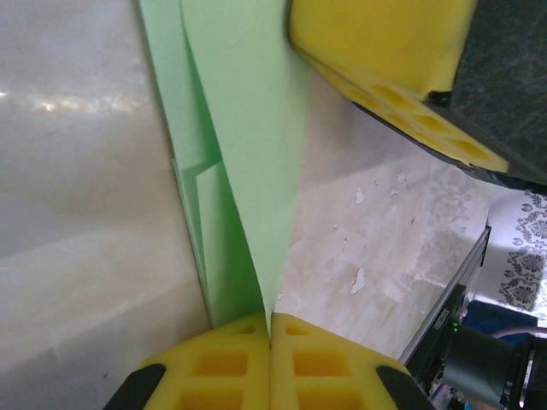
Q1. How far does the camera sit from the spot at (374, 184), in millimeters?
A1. 143 mm.

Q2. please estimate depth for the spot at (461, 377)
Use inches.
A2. 12.4 in.

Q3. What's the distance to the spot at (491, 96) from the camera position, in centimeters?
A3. 6.0 cm.

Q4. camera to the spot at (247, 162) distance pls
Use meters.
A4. 0.077 m.

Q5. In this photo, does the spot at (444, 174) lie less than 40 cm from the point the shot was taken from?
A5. Yes.

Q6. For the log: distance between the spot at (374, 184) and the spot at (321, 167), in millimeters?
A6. 46 mm.

